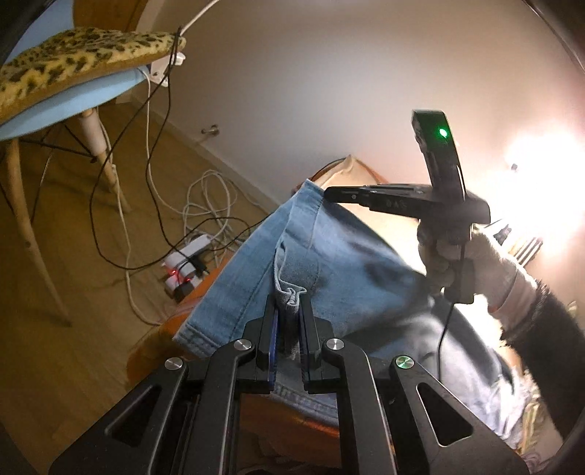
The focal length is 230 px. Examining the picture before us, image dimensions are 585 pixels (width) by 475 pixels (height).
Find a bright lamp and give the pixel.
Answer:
[541, 182]

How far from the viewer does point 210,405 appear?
0.047 metres

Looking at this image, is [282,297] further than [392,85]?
No

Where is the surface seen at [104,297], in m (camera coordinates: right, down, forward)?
(-0.411, 0.122, 0.361)

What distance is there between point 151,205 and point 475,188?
976mm

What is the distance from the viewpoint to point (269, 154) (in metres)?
0.738

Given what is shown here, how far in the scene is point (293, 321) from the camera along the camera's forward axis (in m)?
0.111

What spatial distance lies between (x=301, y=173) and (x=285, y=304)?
670mm

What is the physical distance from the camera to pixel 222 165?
0.831 m

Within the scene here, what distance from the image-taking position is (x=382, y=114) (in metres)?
0.526

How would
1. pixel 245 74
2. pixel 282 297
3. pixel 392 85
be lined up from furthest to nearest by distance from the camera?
pixel 245 74, pixel 392 85, pixel 282 297

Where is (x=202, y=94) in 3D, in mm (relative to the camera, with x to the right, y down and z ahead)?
(-350, -594, 709)

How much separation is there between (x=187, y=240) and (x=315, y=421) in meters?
0.560

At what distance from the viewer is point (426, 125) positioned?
0.483 feet

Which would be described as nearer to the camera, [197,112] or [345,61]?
[345,61]

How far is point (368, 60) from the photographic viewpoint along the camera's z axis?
45.3 centimetres

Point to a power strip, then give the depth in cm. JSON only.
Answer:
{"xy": [186, 269], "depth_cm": 45.6}

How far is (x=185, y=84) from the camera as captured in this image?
71.2 cm

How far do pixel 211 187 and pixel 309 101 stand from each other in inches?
17.50
